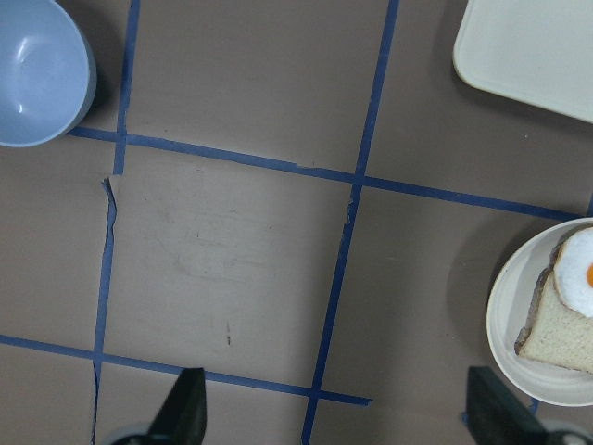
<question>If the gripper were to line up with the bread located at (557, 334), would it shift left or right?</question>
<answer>right</answer>
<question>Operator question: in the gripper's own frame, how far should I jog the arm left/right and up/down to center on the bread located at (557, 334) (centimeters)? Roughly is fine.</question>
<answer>25 to the right and 9 down</answer>
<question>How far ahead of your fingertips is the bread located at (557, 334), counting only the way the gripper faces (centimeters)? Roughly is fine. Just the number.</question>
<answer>27</answer>
